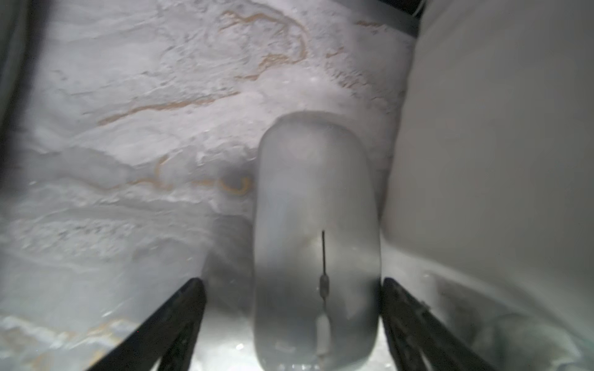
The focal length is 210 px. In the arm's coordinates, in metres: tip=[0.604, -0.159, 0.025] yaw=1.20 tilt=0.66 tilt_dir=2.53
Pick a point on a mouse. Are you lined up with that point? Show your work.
Mouse: pixel (316, 241)
Going straight down, the gripper lands at: (294, 296)
Error right in the picture ~ 0.006 m
Error up in the picture ~ 0.025 m
Picture right, in the arm's axes = (cos(yaw), sin(yaw)) = (cos(1.20), sin(1.20)) = (0.362, 0.932)
Picture up, in the arm's axes = (-sin(yaw), cos(yaw)) = (-0.932, 0.362)
Move = error right * picture right + error up * picture up = 0.006 * (0.362, 0.932) + 0.025 * (-0.932, 0.362) = (-0.021, 0.015) m
Target = tip + move = (0.604, -0.159) + (-0.021, 0.015) = (0.583, -0.144) m
Distance to move = sqrt((-0.021)**2 + 0.015**2) = 0.026 m
Lined up (within 0.02 m)? 0.026 >= 0.02, so no
